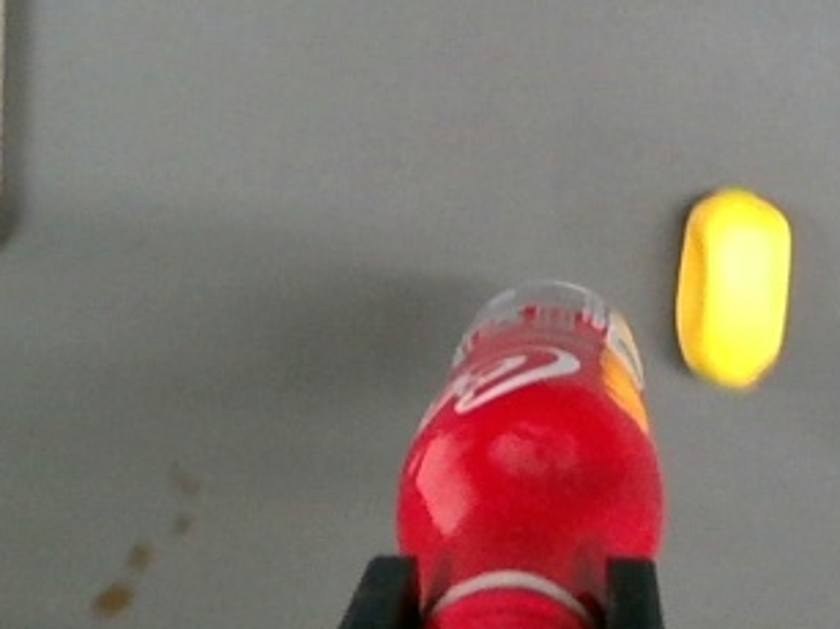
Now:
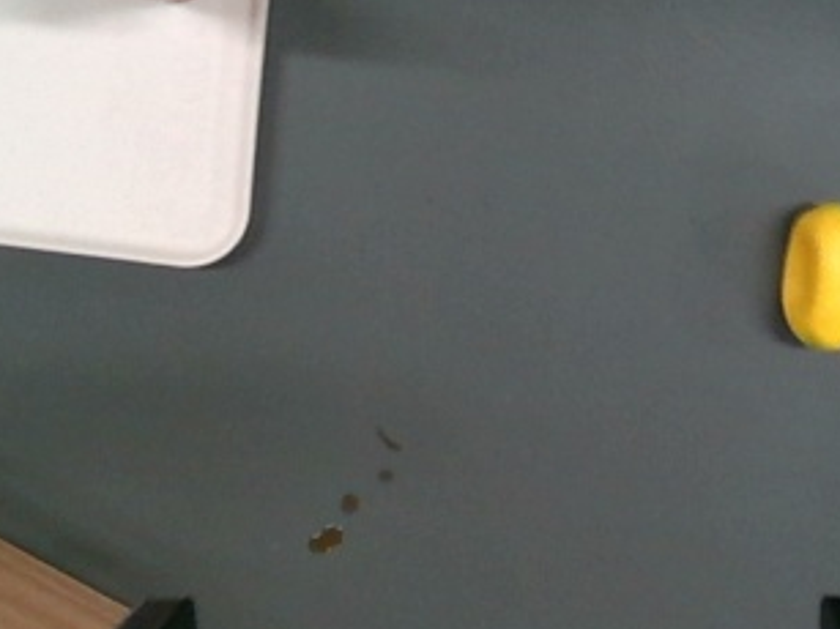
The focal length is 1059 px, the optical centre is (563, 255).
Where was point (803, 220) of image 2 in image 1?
[698, 213]
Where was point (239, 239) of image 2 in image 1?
out of view
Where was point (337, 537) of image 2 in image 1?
[127, 597]
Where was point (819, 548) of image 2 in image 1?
out of view
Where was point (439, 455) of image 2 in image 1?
[245, 500]
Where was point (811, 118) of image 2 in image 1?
[712, 77]
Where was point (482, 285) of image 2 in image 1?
[291, 289]
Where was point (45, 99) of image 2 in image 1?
out of view
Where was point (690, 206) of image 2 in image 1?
[554, 191]
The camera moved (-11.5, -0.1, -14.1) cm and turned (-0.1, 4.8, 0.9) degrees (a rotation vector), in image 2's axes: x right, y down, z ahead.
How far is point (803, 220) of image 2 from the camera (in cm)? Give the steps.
Match in image 1: (698, 213)
Lens distortion: small
Corrected for the turn = (698, 213) rotated by (0.1, -4.8, -0.9) degrees = (608, 210)
Parallax in x = 608 - 803 = -195 px
Pixels from centre = 608 - 563 = 45 px
Depth = (focal length · move right - pixels from centre · move ahead) / parallax = (1059 · (-11.5) - 45 · (-14.1)) / (-195) = (-12178.5 - (-634.5)) / (-195) = -11544 / (-195) = 59.2 cm
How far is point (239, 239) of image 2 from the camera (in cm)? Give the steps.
Match in image 1: out of view, so can't triangulate
Estimated depth ≈ 58.3 cm
